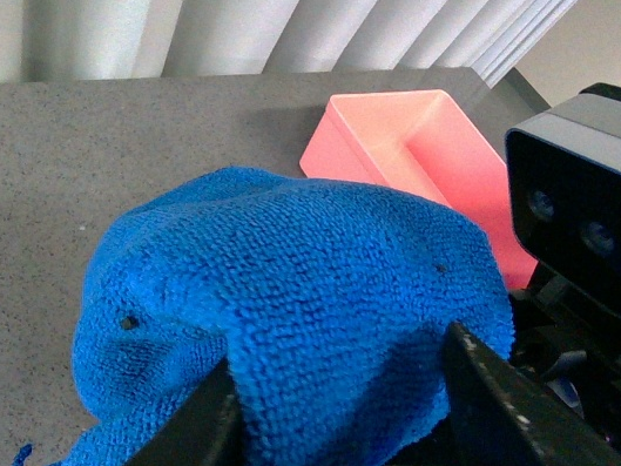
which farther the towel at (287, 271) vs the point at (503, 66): point at (503, 66)
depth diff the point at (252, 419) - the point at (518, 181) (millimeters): -63
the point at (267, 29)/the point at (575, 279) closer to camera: point at (575, 279)
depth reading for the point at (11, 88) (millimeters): 456
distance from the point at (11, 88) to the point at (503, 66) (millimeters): 985
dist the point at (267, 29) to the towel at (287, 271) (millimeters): 579
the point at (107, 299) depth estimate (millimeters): 101
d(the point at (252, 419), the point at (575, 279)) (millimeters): 103
